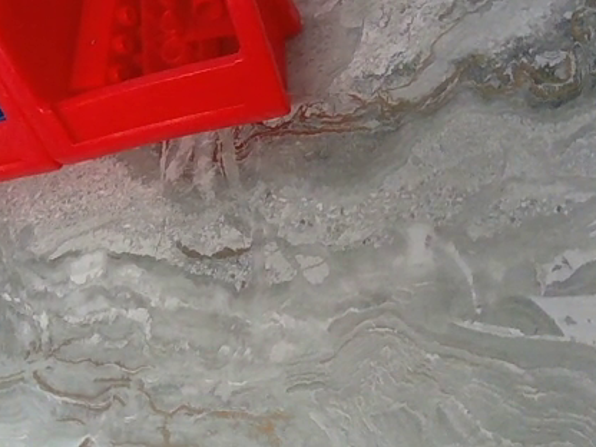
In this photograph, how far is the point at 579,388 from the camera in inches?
7.58

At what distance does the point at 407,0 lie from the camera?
260mm

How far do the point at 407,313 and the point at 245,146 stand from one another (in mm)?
112

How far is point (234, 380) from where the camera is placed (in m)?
0.243

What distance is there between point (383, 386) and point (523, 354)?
0.055 m

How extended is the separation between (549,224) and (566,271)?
1.9 centimetres

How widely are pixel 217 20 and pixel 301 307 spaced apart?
12.6 cm

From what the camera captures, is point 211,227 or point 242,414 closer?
point 242,414

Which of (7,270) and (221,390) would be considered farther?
(7,270)

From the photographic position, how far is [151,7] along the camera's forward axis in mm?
282

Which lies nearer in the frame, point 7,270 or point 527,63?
point 527,63

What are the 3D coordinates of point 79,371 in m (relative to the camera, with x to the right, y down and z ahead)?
(-0.109, 0.074, 0.276)

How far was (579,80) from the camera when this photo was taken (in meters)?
0.221

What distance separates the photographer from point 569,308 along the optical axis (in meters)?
0.201

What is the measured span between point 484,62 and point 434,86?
0.073 ft

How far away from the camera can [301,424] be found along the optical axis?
227 mm

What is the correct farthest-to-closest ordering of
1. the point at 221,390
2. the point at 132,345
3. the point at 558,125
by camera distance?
the point at 132,345
the point at 221,390
the point at 558,125

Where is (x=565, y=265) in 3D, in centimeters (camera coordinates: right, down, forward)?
(10.0, 1.6, 20.5)

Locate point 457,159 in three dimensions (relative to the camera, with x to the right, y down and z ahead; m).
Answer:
(0.066, -0.026, 0.231)

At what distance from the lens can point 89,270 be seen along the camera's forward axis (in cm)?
28.9

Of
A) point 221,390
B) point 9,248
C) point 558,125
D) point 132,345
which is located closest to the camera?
point 558,125

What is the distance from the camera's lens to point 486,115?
23.2 centimetres

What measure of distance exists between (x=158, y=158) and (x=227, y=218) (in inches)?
2.16
